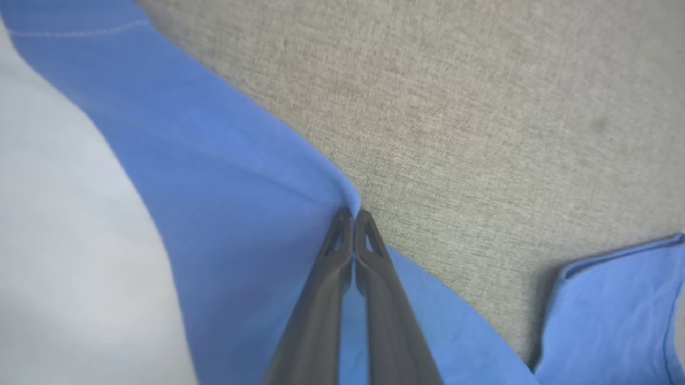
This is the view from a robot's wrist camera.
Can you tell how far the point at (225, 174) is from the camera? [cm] 8.5 cm
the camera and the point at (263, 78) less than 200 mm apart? yes
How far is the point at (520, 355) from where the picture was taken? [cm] 11.7 cm
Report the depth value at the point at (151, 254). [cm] 8.7 cm
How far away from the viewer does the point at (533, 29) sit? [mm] 98 mm
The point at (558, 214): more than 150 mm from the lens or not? no
